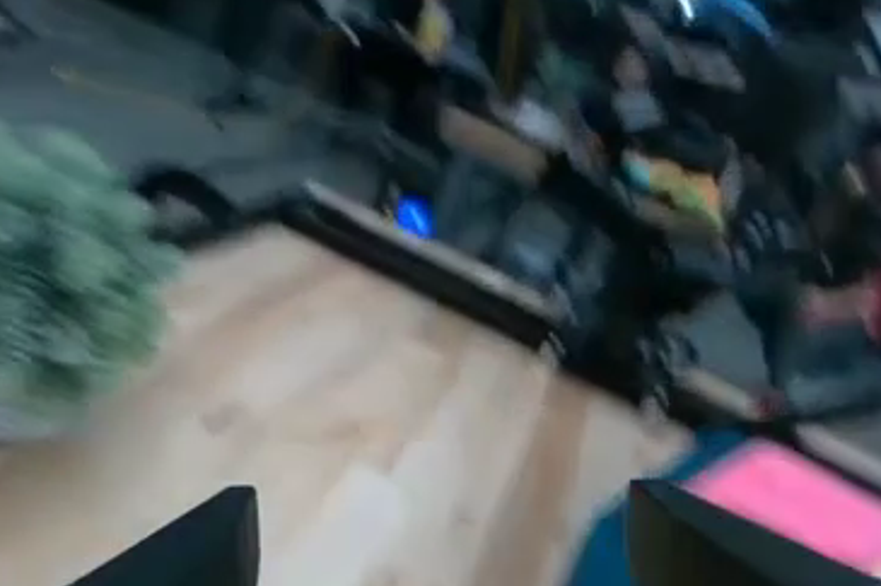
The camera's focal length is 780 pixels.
Compute the distance along the gripper's forward axis from the finger tips to the plant located at (8, 266). Report lengths in metres.
0.207m
how far away is the pink cloth located at (763, 483) from the camera in this shot
Report lengths in metres.
0.426m
Could you work out how far sideways the hand has to go to line up with the plant located at (8, 266) (metres)?
left by 0.152m
